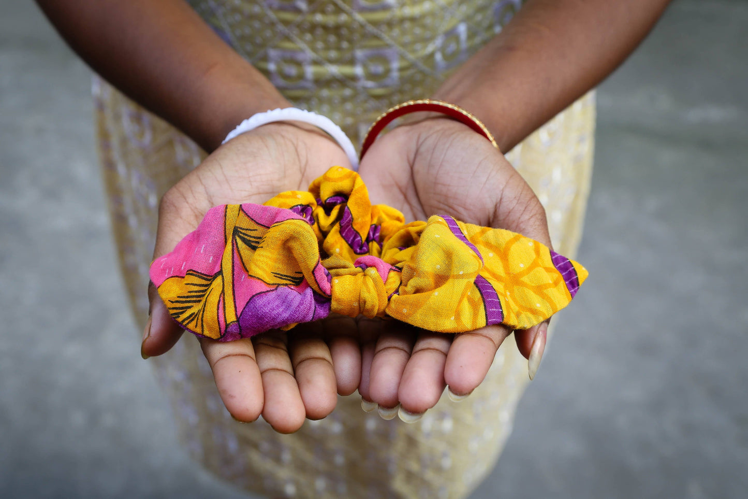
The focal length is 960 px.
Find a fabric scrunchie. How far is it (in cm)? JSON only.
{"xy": [354, 266], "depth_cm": 48.0}
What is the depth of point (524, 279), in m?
0.471
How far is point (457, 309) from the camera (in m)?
0.449
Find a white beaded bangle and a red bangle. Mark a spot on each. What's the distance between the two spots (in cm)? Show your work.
White beaded bangle: pixel (298, 117), depth ≈ 54.7 cm
Red bangle: pixel (424, 107), depth ≈ 54.2 cm
Difference across the image ≈ 7.1 cm
Depth difference = 54.7 − 54.2 = 0.5 cm
Total distance = √(difference across the image² + depth difference²) = √(7.1² + 0.5²) = 7.1 cm
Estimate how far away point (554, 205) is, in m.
0.649
